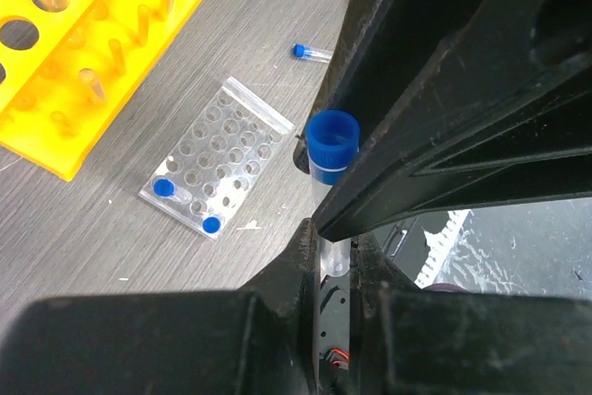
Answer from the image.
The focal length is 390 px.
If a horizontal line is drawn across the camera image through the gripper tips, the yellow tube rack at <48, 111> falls above it.
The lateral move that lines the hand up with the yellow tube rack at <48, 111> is 9.1 inches to the left.
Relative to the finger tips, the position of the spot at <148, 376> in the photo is lower.
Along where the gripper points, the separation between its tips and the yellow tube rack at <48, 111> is 6.3 inches.
